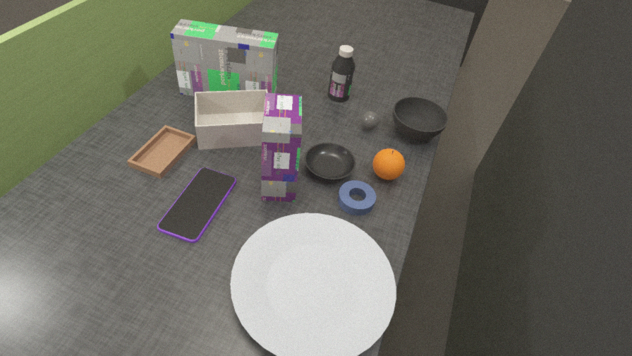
| depth reading for the box seen at (223, 58) (millimeters) | 840 |
| the spot at (373, 336) camera depth (millimeters) | 567 |
| the box seen at (223, 58) / the bowl seen at (419, 118) distance (millimeters) | 453 |
| the spot at (278, 151) distance from lens (millimeters) | 646 |
| the spot at (99, 63) depth from viewpoint (millimeters) | 903 |
| which nearer the spot at (257, 68) or the spot at (331, 56) | spot at (257, 68) |
| sensor-to-bowl seen at (419, 118) distance (millimeters) | 934 |
| camera depth of the spot at (278, 70) (millimeters) | 1026 |
